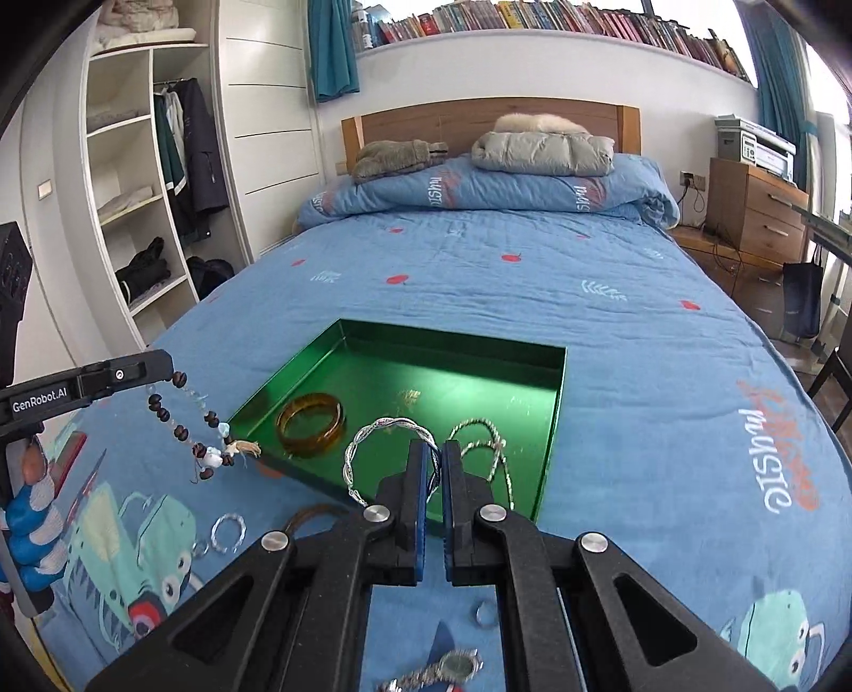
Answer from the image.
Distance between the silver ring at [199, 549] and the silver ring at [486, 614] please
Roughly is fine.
Approximately 25 cm.
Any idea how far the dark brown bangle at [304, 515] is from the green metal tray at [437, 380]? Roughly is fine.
The distance is about 20 cm.
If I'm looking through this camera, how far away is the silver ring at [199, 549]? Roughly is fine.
21 cm from the camera.
